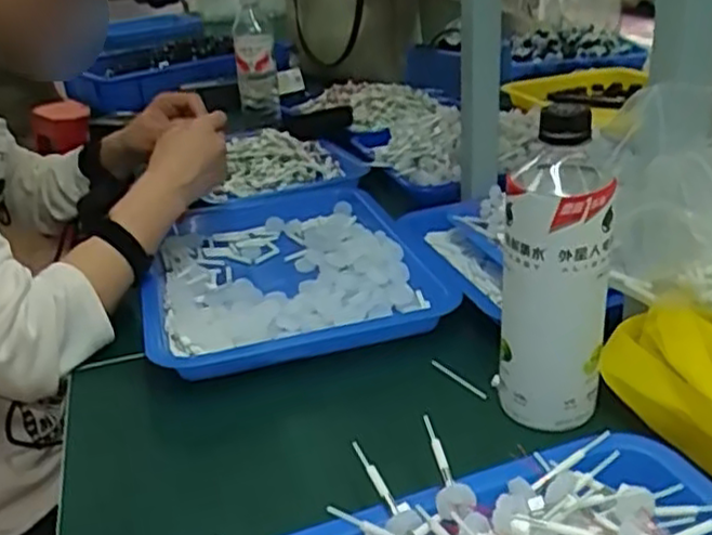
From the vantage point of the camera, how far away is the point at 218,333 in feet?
2.026

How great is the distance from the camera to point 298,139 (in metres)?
1.057

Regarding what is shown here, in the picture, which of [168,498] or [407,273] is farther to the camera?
[407,273]

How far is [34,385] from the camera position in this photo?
1.917 ft

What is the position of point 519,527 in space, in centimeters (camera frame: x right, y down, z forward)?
(8.0, 12.7, 36.2)

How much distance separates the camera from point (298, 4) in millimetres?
1762

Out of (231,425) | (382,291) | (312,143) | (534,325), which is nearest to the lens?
(534,325)

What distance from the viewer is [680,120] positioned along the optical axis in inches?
19.07

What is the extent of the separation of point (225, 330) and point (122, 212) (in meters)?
0.157

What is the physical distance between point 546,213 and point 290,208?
45.6 cm

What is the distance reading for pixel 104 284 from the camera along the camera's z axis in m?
0.653

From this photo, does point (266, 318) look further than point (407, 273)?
No

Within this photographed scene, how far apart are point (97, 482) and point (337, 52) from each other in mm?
1391

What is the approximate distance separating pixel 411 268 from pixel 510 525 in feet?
1.205

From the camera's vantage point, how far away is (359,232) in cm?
78.9

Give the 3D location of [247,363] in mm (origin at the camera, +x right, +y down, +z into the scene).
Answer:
(-86, 75, 583)

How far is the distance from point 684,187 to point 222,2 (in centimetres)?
171.6

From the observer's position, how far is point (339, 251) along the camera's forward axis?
0.753 metres

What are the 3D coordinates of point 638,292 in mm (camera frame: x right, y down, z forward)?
(203, 18, 532)

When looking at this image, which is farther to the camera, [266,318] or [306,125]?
[306,125]

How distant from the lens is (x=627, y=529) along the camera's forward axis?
0.357 meters

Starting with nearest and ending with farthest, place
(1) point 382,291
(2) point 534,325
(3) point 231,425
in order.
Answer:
(2) point 534,325
(3) point 231,425
(1) point 382,291

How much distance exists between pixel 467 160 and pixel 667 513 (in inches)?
21.69
